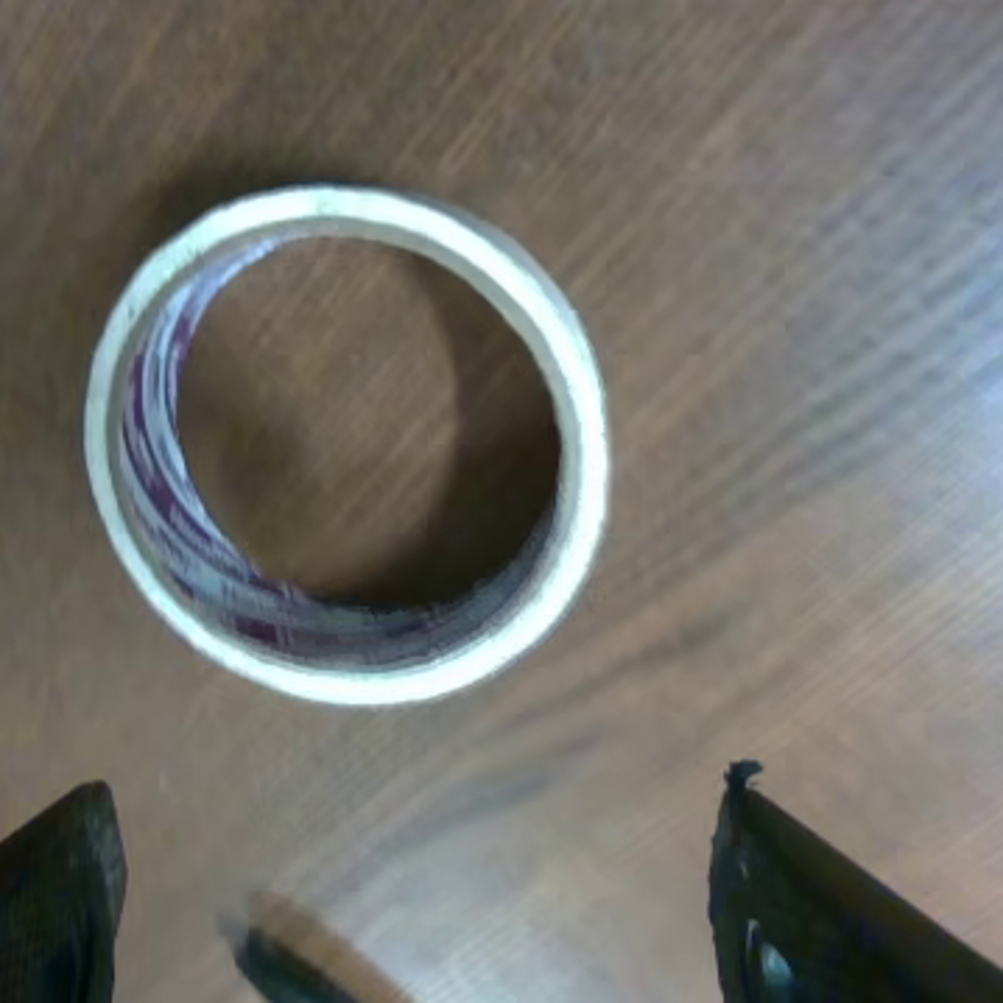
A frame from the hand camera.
Test: the white tape roll seen at (350, 655) width greater than 5cm? Return JSON.
Answer: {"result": true}
Estimate how far from the lens the white tape roll seen at (350, 655) is. [cm] Round it. Return JSON.
Answer: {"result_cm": 17}
